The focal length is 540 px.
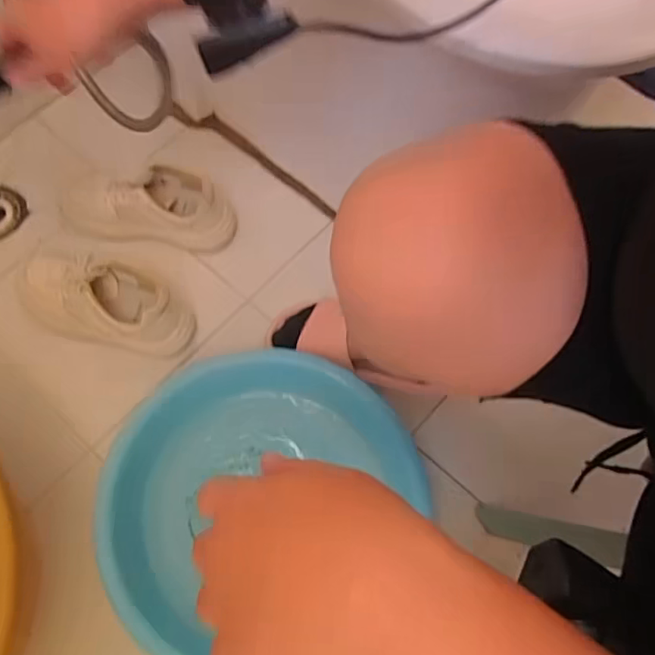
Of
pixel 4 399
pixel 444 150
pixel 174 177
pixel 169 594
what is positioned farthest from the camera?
pixel 174 177

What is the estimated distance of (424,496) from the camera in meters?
0.675

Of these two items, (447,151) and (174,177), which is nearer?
(447,151)

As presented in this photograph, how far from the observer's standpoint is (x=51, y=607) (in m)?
0.595

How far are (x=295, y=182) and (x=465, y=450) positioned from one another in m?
0.464

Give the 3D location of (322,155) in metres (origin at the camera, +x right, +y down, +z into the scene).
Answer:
(-0.009, -0.229, 0.740)

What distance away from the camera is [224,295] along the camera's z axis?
0.771 metres

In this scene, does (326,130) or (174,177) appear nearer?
(326,130)

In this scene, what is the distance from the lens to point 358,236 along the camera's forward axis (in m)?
0.298

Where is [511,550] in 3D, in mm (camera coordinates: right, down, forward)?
(227, 276, 664)

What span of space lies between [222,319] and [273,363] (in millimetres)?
169

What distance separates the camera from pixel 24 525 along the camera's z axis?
0.626 meters

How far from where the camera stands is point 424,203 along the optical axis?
0.294 m

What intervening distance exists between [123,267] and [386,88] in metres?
0.388

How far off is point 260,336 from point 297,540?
575mm

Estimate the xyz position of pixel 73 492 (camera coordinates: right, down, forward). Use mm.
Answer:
(-333, 215, 664)

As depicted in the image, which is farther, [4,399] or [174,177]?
[174,177]

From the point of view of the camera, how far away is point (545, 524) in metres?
0.567

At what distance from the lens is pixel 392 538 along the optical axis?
7.34 inches

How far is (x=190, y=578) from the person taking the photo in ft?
2.100

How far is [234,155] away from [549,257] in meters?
0.680

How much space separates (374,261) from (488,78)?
321 mm

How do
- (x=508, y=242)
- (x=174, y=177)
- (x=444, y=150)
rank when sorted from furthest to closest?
(x=174, y=177) > (x=444, y=150) > (x=508, y=242)
